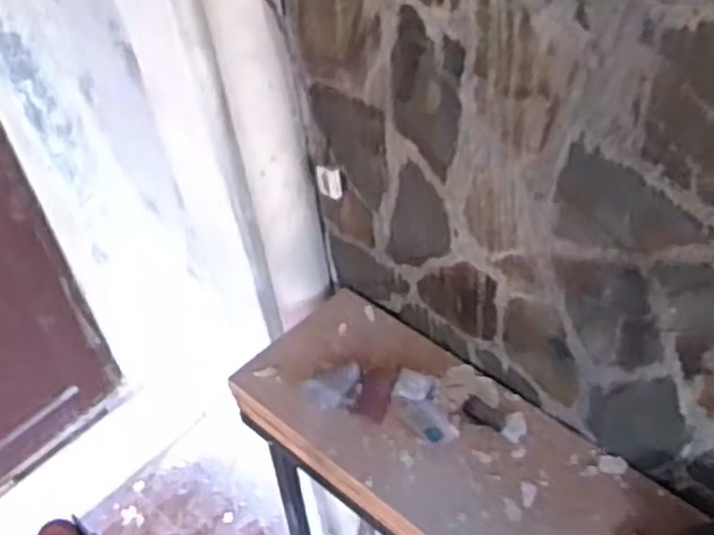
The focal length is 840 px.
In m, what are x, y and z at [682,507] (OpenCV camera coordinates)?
(0.504, 0.371, 1.272)

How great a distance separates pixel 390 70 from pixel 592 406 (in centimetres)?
58.7

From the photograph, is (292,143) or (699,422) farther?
(292,143)

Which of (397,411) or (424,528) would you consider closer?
(424,528)

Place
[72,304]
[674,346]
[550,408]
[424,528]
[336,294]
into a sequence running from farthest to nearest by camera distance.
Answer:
[72,304]
[336,294]
[550,408]
[424,528]
[674,346]

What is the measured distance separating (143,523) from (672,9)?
7.772 feet

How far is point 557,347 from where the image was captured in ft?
4.166

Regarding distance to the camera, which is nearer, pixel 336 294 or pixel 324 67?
pixel 324 67

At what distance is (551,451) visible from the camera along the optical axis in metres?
1.332

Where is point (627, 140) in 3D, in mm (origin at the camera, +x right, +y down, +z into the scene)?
(307, -143, 962)

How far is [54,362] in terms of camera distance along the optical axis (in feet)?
7.959

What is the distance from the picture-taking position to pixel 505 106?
1055mm

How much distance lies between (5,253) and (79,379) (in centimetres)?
50.2

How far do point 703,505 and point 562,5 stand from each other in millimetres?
781

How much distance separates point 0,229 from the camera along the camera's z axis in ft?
6.956

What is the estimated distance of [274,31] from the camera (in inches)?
49.64

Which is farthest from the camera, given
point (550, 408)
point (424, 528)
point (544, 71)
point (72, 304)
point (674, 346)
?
point (72, 304)

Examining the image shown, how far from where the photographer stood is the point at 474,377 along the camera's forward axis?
1.416 m

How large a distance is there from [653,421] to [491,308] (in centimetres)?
29.6

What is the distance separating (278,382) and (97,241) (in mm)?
1127

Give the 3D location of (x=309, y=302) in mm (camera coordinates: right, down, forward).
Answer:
(-90, 68, 1601)

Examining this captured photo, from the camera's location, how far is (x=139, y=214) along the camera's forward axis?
7.804 feet

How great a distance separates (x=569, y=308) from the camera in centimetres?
119.6
